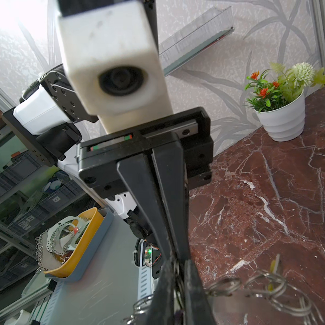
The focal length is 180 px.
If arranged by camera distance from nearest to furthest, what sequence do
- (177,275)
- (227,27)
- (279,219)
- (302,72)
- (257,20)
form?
(177,275)
(279,219)
(302,72)
(227,27)
(257,20)

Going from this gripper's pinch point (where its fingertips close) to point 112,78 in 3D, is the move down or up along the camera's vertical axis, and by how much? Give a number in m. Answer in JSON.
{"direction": "up", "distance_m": 0.082}

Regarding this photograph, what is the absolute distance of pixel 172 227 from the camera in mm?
108

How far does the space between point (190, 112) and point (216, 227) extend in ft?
1.290

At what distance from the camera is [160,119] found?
0.140 meters

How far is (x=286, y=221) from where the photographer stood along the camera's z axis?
364 mm

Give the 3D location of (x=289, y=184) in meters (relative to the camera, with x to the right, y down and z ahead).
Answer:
(0.311, 0.049, 0.420)

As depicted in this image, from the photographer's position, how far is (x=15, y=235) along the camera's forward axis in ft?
7.731

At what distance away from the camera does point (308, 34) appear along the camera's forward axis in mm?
610

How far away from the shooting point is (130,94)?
0.082 m

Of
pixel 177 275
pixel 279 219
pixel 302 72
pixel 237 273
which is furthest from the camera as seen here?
pixel 302 72

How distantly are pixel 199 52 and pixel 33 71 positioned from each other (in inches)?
20.96

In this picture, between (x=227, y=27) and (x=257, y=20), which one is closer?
(x=227, y=27)

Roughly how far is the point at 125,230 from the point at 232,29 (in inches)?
27.35

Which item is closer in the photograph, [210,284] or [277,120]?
[210,284]

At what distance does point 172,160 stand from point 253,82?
1.746ft

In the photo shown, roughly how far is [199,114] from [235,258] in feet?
1.152

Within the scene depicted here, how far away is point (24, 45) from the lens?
0.600 m

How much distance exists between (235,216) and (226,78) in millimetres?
474

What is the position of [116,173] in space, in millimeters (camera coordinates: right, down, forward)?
(-32, 7, 134)

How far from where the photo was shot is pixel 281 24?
0.596 m

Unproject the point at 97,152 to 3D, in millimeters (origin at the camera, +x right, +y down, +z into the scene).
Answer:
(-45, -7, 132)

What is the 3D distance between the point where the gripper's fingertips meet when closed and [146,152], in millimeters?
67

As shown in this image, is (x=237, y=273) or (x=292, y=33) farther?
(x=292, y=33)

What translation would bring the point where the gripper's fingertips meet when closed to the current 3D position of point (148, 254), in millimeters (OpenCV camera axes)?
(-44, 194, 434)

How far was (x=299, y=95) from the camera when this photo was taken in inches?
18.36

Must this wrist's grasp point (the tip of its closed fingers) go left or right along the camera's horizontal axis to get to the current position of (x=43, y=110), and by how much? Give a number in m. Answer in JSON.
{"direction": "left", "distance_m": 0.183}
